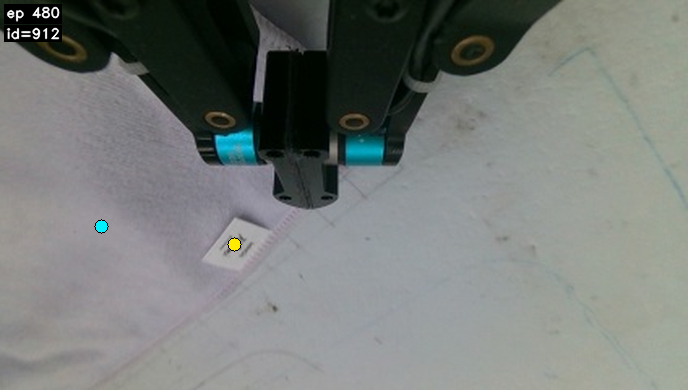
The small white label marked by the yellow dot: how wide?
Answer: around 0.017 m
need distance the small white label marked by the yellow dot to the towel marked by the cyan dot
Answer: around 0.064 m
